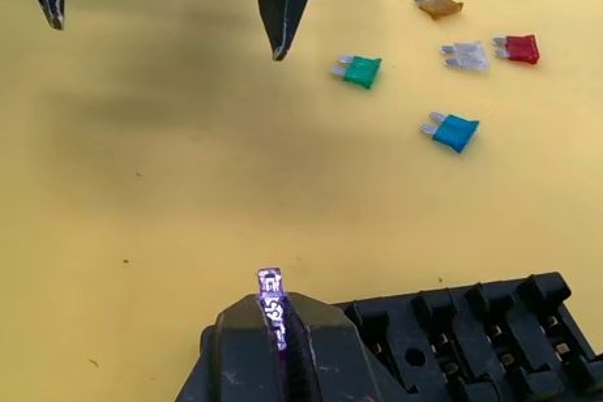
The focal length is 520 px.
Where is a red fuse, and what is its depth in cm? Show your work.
Pixel: (513, 47)
Edge pixels: (496, 50), (538, 50)
Size in pixels = 538 - 496 = 42 px
Real size: about 1.9 cm
Depth = focal length * real size / size in pixels = 520 * 1.9 / 42 = 23.5 cm
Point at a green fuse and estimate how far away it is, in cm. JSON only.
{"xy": [356, 69], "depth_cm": 22.4}
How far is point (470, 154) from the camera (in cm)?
20.4
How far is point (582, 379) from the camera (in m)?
0.13
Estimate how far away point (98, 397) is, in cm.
13.8
